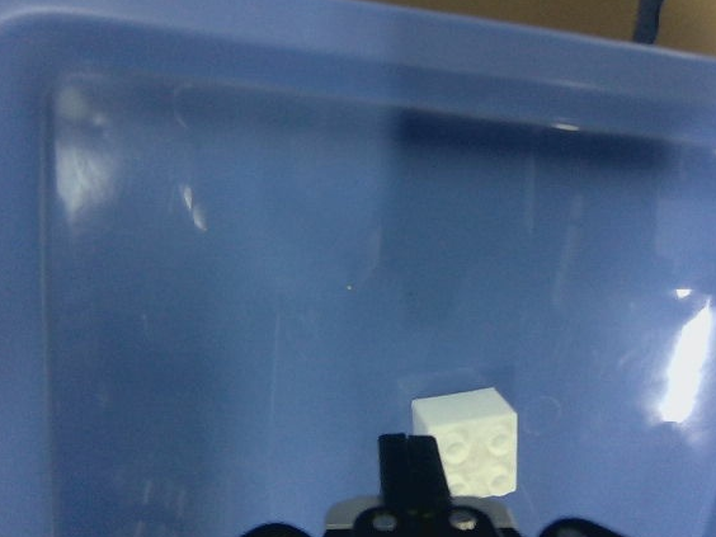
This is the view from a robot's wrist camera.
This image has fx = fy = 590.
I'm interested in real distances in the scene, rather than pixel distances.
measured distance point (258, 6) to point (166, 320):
9.9 cm
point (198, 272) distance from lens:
18.6 cm
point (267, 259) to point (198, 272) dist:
2.2 cm
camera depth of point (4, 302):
16.0 cm
